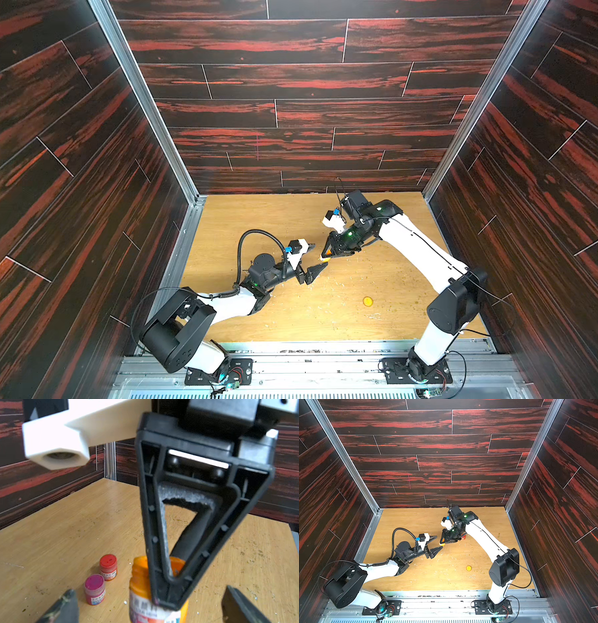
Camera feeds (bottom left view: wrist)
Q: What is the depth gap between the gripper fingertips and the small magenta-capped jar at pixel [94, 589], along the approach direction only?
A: 143 millimetres
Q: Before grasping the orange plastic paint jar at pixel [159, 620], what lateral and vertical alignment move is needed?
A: right by 6 millimetres / down by 12 millimetres
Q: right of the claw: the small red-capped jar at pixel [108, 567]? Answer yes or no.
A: no
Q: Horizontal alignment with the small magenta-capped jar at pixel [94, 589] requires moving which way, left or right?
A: left
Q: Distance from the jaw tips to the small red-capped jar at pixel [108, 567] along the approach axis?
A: 190 millimetres
